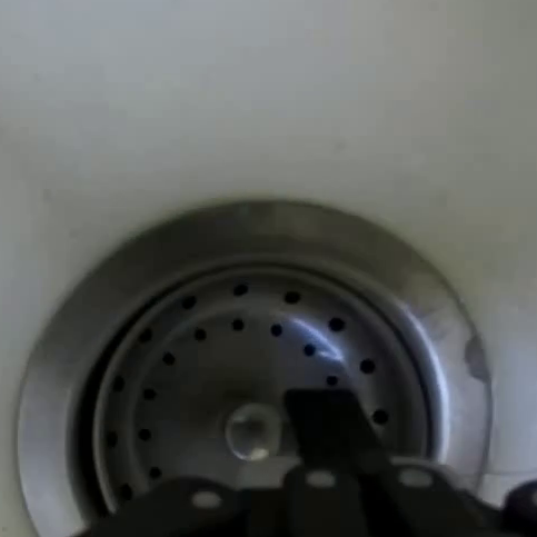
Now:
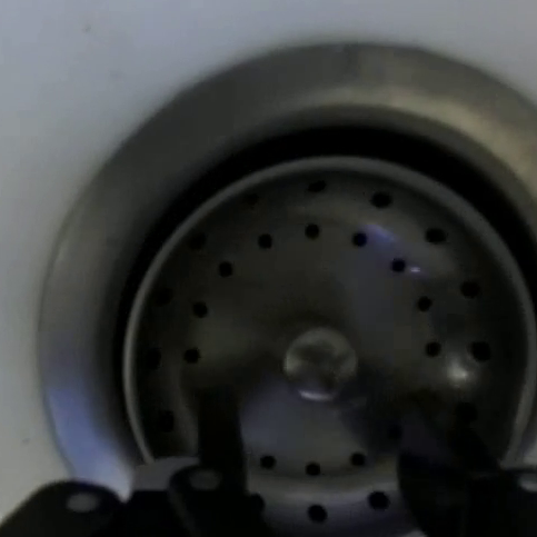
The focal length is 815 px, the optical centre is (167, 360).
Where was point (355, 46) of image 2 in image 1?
[264, 202]
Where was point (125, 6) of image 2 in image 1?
[80, 175]
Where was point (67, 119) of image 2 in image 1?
[35, 263]
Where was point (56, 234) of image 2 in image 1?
[27, 353]
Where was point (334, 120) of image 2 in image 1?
[250, 259]
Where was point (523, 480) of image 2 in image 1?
on the gripper
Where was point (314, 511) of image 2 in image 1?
out of view
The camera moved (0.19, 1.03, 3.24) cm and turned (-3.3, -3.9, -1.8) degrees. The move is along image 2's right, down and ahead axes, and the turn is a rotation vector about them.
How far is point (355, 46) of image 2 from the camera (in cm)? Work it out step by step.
In image 1: (264, 202)
Lens distortion: small
Corrected for the turn = (264, 202) rotated by (3.3, 3.9, 1.8) degrees = (328, 155)
Shift in y = 155 − 46 = 109 px
Pixels from centre = 155 − 360 = -205 px
Depth = (focal length × move down − pixels from centre × move ahead) / shift = (815 × 1.03 − (-205) × 3.24) / 109 = (839.45 − (-664.2)) / 109 = 1503.65 / 109 = 13.8 cm
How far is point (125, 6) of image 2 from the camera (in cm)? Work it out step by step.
In image 1: (80, 175)
Lens distortion: small
Corrected for the turn = (80, 175) rotated by (3.3, 3.9, 1.8) degrees = (142, 124)
Shift in y = 124 − 6 = 118 px
Pixels from centre = 124 − 360 = -236 px
Depth = (focal length × move down − pixels from centre × move ahead) / shift = (815 × 1.03 − (-236) × 3.24) / 118 = (839.45 − (-764.64)) / 118 = 1604.09 / 118 = 13.6 cm
